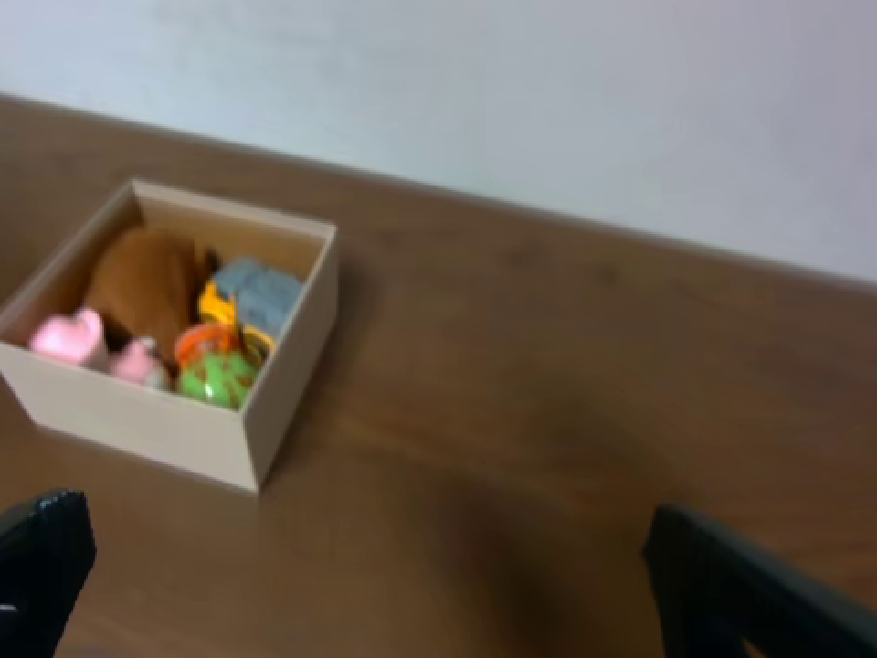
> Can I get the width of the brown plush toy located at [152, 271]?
Roughly 7.6cm.
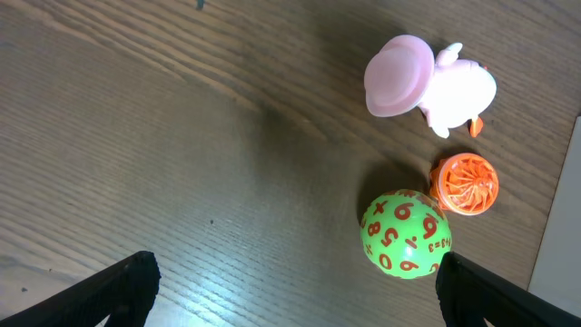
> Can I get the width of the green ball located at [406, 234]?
Roughly 6.1cm.
